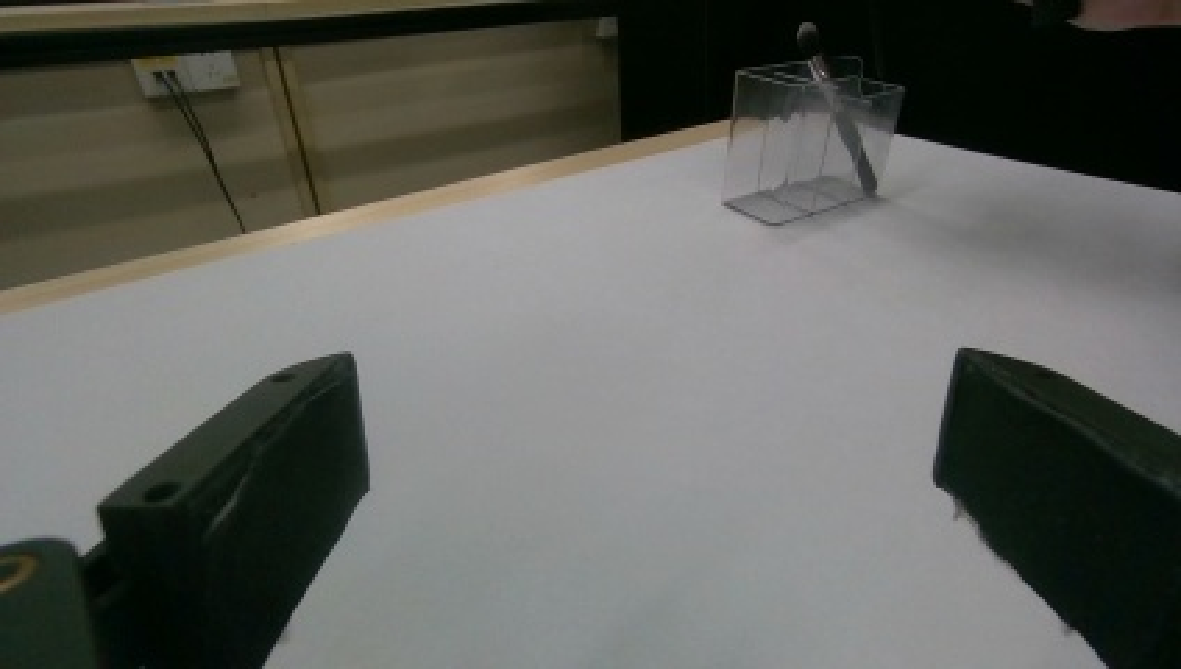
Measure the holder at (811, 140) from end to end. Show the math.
Real size ≈ 12.2 cm
Endpoints: (804, 214), (822, 59)
Apparent size = √((822 - 804)² + (214 - 59)²) = 156 px
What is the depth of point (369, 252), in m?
0.412
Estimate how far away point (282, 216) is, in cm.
144.3
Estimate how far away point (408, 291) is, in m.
0.369
